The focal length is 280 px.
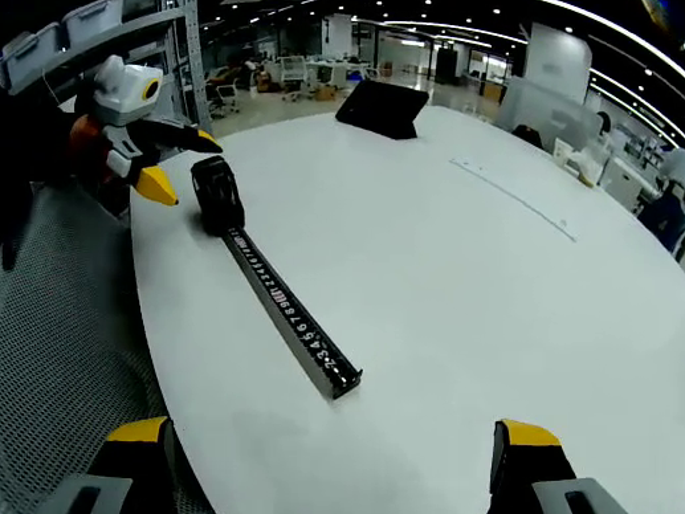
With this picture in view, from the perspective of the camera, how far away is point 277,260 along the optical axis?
288 mm

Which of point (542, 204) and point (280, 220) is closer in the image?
point (280, 220)

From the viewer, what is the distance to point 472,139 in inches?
25.96

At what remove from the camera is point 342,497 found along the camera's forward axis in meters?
0.132

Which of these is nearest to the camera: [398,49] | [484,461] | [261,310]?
[484,461]

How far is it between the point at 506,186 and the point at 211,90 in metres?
4.670

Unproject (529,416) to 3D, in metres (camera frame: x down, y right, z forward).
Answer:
(0.128, 0.159, 0.168)

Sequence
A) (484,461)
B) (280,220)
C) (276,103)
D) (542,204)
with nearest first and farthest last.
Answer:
(484,461), (280,220), (542,204), (276,103)

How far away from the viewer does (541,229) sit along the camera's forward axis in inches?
14.39

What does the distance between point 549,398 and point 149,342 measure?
373 millimetres

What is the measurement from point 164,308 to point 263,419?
154 millimetres

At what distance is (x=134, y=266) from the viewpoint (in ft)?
0.930

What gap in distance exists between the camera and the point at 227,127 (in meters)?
2.766

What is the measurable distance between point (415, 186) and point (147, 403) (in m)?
0.438

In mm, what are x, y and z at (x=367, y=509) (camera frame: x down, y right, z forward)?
(161, 18, 126)

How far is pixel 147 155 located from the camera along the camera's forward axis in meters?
0.219

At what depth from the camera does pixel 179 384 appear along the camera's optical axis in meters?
0.182

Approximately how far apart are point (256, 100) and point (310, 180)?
13.966 ft

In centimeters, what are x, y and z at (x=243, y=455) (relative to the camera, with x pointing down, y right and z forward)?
(13.5, -6.8, 14.9)

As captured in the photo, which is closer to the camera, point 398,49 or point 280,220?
point 280,220

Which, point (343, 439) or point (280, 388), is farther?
point (280, 388)

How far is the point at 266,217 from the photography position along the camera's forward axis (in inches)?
13.50

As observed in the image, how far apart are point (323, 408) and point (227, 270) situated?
0.566ft
